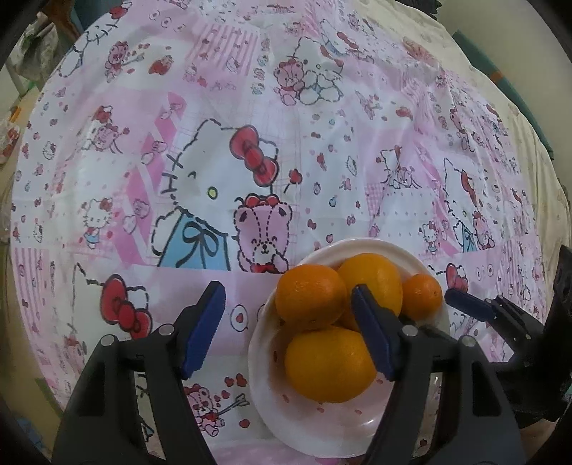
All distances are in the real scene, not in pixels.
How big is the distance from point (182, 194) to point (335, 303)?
0.129 m

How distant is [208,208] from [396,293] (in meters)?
0.148

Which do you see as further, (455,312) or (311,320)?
(455,312)

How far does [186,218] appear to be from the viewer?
145 millimetres

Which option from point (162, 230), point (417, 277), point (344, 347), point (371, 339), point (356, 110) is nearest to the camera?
point (371, 339)

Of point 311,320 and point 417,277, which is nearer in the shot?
point 311,320

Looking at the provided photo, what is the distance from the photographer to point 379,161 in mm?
214

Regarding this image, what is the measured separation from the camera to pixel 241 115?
0.187 metres

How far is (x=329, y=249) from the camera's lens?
6.33 inches

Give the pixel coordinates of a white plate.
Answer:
(343, 438)

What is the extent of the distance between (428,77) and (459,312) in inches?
16.38

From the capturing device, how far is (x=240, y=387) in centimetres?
12.7

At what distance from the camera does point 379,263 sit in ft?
0.466

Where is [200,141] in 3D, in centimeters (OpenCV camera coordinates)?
(-7.5, -7.6, 16.8)

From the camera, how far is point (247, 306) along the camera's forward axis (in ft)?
0.473

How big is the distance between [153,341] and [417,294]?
0.186 m

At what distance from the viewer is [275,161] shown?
0.593 ft

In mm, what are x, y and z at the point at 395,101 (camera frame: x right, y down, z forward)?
(164, -194, 263)
